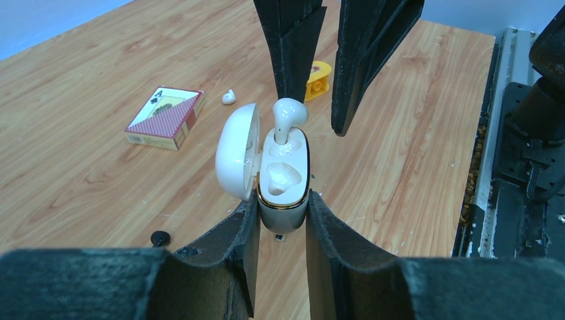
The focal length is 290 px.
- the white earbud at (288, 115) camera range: 13.7 cm
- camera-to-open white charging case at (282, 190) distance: 12.0 cm
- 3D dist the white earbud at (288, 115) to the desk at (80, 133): 35.0 cm
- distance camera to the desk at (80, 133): 36.5 cm
